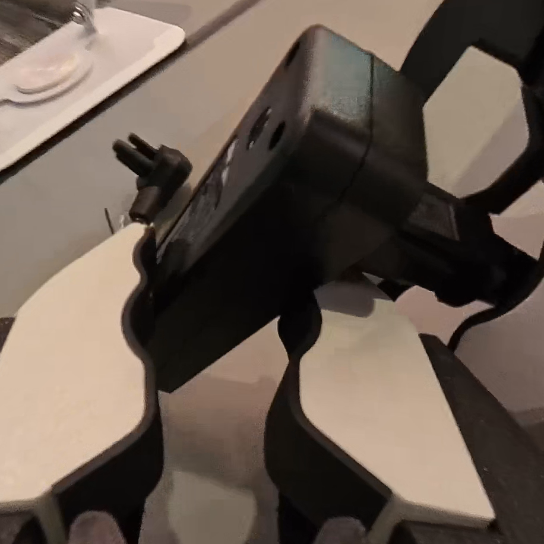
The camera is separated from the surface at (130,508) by 7 centimetres.
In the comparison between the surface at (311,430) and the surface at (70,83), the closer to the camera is the surface at (311,430).
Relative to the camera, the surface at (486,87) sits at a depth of 11 centimetres.
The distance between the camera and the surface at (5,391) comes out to 7 centimetres.
